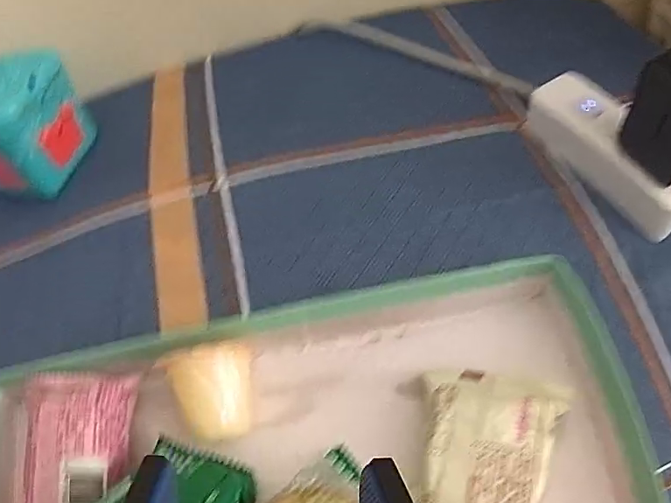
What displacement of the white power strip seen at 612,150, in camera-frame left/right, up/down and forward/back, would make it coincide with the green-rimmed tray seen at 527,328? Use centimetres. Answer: 7.0 cm left, 9.8 cm down, 1.0 cm back
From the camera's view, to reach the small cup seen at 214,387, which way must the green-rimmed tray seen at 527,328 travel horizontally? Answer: Left
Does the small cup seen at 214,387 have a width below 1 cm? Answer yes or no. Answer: No
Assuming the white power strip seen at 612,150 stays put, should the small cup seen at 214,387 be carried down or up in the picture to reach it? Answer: Up
